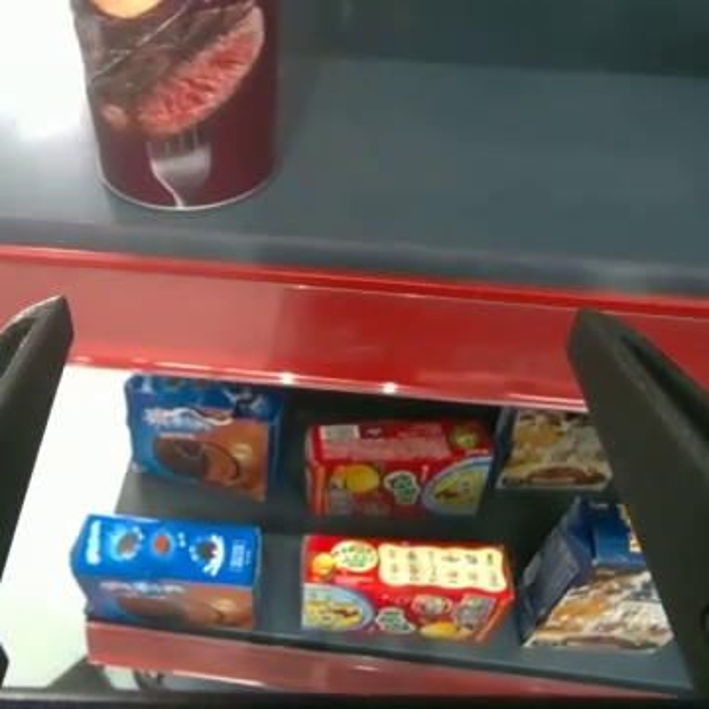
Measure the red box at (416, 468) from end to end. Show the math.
Actual size ~ 15.7 cm
Edge pixels: (308, 468), (489, 468)
Size in the image = 489 - 308 = 181 px
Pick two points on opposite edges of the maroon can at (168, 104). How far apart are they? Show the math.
Actual size ~ 6.1 cm
Edge pixels: (91, 104), (274, 104)
Size in the image = 274 - 91 = 183 px
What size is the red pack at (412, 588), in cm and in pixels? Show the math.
Actual size ~ 15.4 cm
Edge pixels: (305, 582), (512, 595)
Size in the image = sqrt((512 - 305)**2 + (595 - 582)**2) = 207 px
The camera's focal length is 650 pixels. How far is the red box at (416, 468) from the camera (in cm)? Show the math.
Depth = focal length * actual size / size in the image = 650 * 15.7 / 181 = 56.4 cm
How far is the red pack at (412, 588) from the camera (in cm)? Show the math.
Depth = focal length * actual size / size in the image = 650 * 15.4 / 207 = 48.4 cm
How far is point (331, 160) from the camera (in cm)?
24.7
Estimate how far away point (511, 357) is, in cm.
21.7
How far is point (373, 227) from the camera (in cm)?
22.1
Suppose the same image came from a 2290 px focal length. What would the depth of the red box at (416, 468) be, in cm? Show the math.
Depth = focal length * actual size / size in the image = 2290 * 15.7 / 181 = 198.6 cm
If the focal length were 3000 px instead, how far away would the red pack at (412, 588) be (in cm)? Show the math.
Depth = focal length * actual size / size in the image = 3000 * 15.4 / 207 = 223.2 cm
